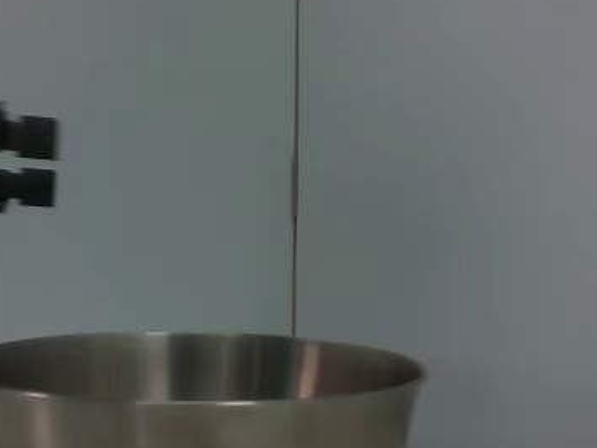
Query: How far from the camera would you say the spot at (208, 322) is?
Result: 31.2 inches
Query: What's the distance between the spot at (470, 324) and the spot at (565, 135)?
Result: 5.4 inches
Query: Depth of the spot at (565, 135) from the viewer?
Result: 25.0 inches
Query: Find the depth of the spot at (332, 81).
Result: 28.4 inches
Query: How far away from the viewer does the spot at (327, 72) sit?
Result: 28.5 inches
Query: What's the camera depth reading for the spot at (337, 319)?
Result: 28.7 inches
